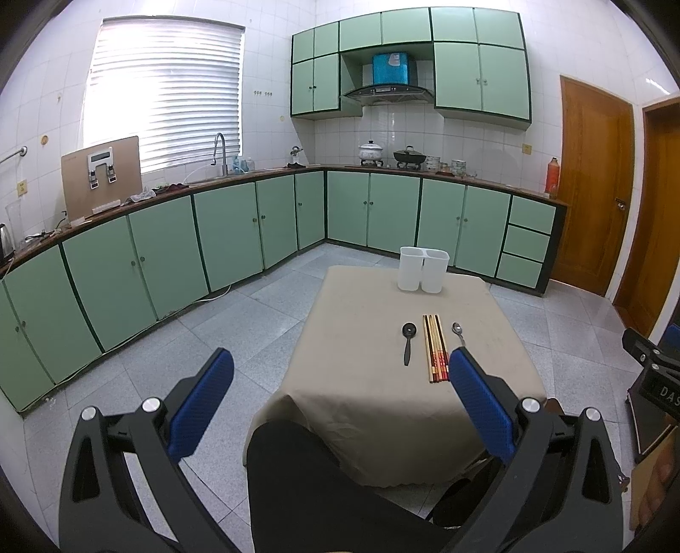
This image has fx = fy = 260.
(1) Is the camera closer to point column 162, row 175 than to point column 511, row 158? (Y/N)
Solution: Y.
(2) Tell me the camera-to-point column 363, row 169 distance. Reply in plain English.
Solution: Its depth is about 2.16 m.
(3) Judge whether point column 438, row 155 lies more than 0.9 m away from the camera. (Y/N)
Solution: Y.
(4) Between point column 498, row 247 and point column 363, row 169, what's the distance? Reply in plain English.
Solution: Looks like 1.33 m.
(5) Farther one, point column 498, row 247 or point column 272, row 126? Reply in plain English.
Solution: My answer is point column 272, row 126.
